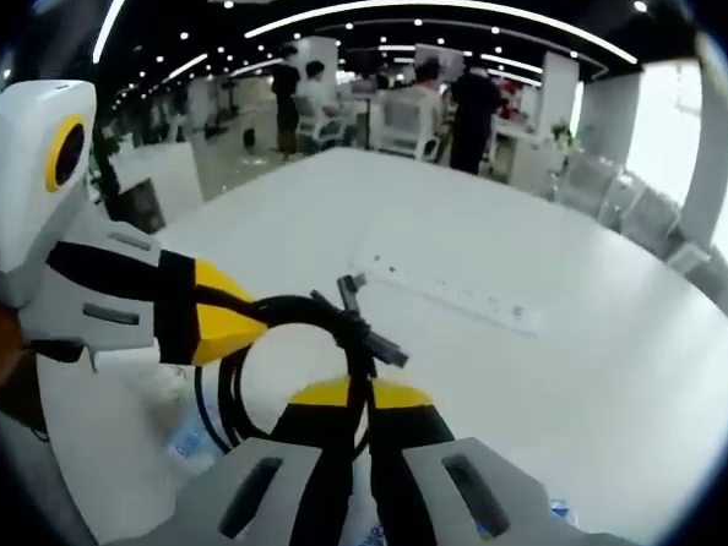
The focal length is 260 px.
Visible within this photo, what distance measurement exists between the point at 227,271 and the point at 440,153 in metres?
2.60

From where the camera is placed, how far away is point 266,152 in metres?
3.74

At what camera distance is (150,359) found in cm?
7.2

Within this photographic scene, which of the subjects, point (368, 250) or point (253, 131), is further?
point (253, 131)

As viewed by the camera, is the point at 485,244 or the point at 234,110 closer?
the point at 485,244

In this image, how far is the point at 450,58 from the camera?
2.09 metres

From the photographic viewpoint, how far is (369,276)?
380 millimetres

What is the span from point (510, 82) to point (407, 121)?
380.3 cm

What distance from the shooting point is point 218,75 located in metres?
3.39

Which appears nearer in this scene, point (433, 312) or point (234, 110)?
point (433, 312)

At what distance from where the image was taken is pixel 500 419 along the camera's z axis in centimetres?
21.3

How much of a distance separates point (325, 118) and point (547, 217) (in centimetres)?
260.1

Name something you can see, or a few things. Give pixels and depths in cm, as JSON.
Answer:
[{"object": "white power strip", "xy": [452, 291], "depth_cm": 35.9}]

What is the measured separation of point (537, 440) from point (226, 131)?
580.4 centimetres

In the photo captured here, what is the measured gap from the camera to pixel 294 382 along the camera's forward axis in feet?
0.81

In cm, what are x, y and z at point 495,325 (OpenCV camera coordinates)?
(17.5, 7.0, 31.1)

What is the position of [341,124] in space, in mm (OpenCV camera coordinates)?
(-259, -1735, 2679)

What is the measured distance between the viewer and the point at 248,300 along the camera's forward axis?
0.14 meters
